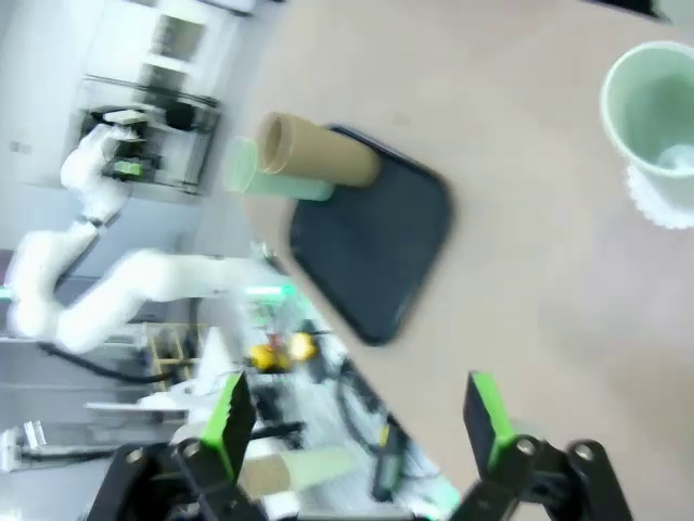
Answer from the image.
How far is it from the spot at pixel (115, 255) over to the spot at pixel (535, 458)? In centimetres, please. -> It's about 457.1 cm.
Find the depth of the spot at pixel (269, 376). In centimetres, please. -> 104.5 cm from the camera.
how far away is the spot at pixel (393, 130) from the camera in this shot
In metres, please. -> Close to 0.551 m.
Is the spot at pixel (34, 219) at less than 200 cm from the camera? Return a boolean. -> False
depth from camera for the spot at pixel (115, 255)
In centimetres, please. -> 381.8 cm.
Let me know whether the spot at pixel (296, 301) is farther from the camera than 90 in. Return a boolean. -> False
